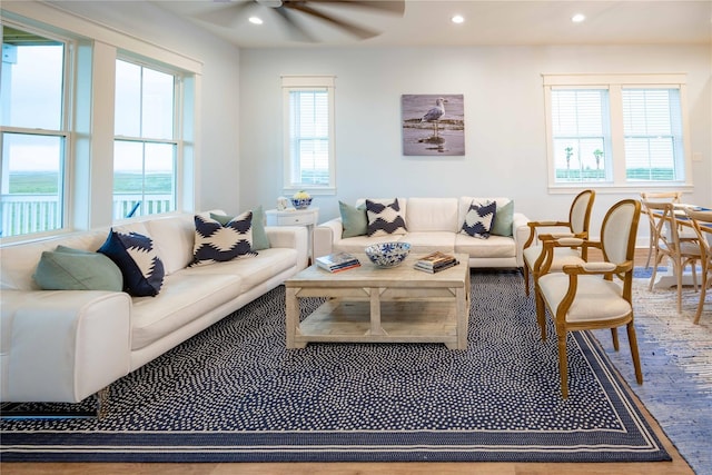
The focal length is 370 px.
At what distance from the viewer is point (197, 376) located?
2.09 meters

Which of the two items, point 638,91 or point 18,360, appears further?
point 638,91

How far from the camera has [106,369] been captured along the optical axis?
1697mm

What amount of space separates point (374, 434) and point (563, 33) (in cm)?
542

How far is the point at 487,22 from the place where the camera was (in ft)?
14.6

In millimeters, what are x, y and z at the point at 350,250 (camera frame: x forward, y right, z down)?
(4039, -55, 145)

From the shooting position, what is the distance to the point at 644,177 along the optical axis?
5324mm

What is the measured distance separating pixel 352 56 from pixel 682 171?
4.98m

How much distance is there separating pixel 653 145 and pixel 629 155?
36 centimetres

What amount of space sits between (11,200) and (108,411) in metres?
2.01

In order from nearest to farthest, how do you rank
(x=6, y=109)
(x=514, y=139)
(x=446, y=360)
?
(x=446, y=360)
(x=6, y=109)
(x=514, y=139)

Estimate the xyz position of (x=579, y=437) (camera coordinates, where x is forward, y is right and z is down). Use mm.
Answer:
(1515, 911, 818)

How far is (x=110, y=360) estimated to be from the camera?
1717 mm

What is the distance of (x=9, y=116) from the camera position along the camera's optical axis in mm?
2709

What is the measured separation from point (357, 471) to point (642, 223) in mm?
5771

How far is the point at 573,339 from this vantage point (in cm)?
247

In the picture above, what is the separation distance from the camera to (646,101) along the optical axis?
5.29m

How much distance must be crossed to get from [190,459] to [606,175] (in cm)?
606

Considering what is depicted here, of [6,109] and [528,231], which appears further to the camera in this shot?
[528,231]

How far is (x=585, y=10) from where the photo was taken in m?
4.16

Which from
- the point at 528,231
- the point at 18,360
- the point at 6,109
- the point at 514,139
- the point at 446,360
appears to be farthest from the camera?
the point at 514,139

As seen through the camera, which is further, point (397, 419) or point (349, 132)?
point (349, 132)

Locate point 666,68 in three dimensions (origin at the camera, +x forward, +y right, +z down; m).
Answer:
(5.18, 4.35, -2.36)
